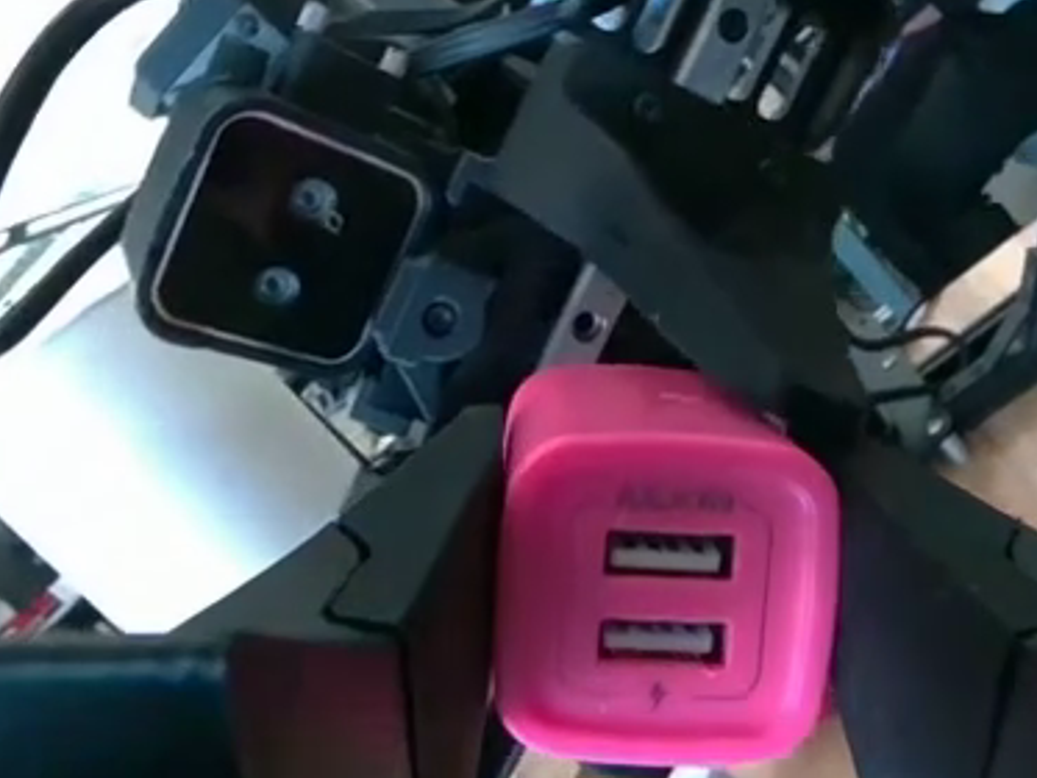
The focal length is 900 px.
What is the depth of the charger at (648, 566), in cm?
8.4
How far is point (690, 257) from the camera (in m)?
0.12
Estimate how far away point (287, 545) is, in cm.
48.4
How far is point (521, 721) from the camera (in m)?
0.08
